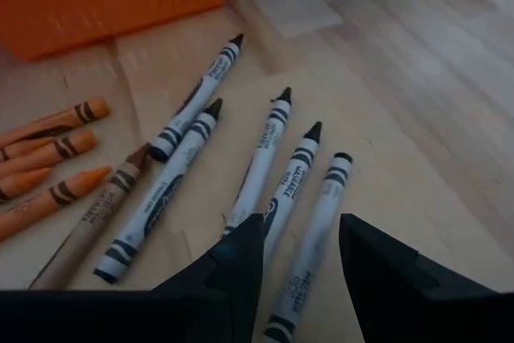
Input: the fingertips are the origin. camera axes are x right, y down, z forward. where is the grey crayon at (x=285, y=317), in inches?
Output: -0.3, 1.1, -0.4
